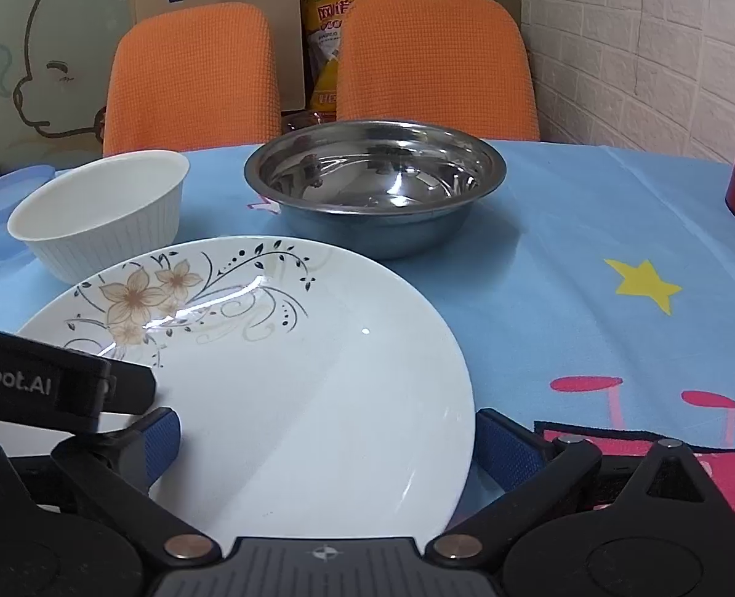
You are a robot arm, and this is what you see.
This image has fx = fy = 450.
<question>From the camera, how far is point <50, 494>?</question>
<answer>69 mm</answer>
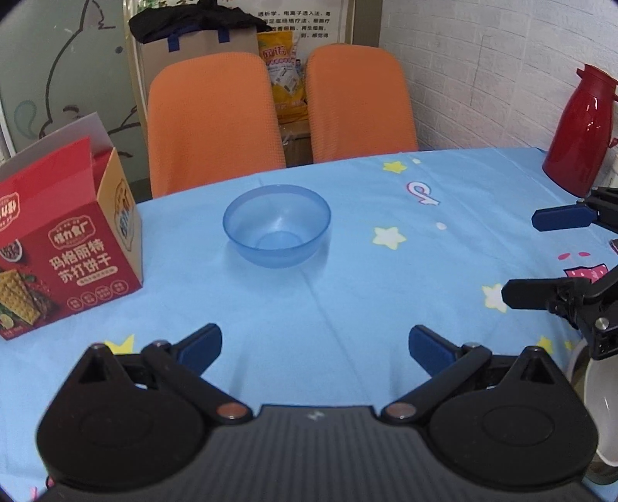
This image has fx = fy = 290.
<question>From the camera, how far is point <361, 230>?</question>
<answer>312 mm</answer>
